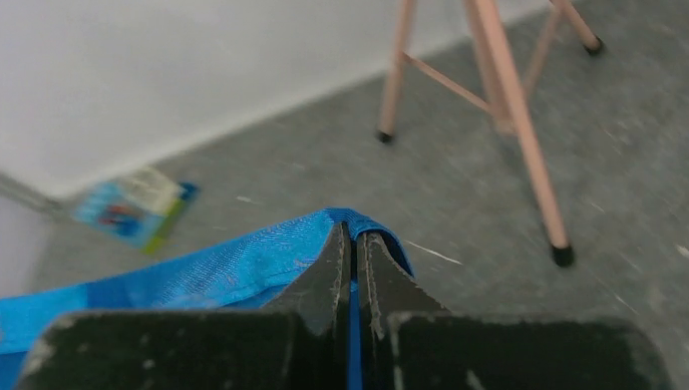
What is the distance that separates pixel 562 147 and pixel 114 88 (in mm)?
666

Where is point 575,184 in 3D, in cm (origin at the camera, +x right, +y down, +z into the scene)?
(24.0, -1.0, 44.0)

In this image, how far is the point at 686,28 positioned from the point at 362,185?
16.39 inches

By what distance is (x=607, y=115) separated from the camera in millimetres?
461

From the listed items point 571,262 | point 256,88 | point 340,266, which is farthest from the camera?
point 256,88

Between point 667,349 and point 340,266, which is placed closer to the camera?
point 340,266

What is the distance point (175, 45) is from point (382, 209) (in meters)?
0.399

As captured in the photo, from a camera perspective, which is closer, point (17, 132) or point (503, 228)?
point (503, 228)

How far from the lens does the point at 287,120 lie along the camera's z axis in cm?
68.8

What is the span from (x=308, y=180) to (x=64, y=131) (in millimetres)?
489

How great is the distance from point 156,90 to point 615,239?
0.676m

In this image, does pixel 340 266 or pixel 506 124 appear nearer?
pixel 340 266

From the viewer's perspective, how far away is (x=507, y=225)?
0.450m

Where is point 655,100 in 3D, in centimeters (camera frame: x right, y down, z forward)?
(33.3, -10.1, 44.6)

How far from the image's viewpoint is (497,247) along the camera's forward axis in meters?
0.443

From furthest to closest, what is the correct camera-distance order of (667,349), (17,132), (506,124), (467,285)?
(17,132) → (506,124) → (467,285) → (667,349)

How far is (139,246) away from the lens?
0.679m

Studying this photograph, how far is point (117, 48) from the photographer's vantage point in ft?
2.116

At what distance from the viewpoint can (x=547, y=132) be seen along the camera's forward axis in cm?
48.3

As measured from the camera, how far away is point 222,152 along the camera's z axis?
0.719 m

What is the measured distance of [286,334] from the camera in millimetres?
35

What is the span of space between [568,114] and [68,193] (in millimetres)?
926

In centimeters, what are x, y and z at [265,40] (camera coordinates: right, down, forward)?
(-11.7, -23.0, 64.3)
